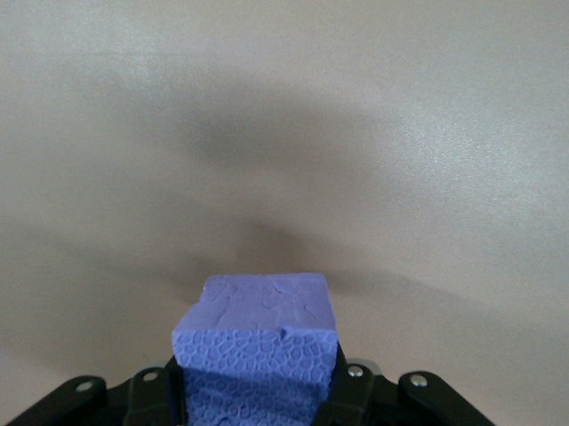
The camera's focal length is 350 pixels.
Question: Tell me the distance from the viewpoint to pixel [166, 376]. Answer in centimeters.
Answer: 11.2 cm

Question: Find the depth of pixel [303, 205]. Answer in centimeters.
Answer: 21.3 cm

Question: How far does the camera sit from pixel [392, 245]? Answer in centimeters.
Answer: 20.9 cm

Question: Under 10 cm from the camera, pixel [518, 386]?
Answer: nope

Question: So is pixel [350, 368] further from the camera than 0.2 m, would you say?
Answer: nope

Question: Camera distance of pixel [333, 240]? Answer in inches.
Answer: 8.5 in

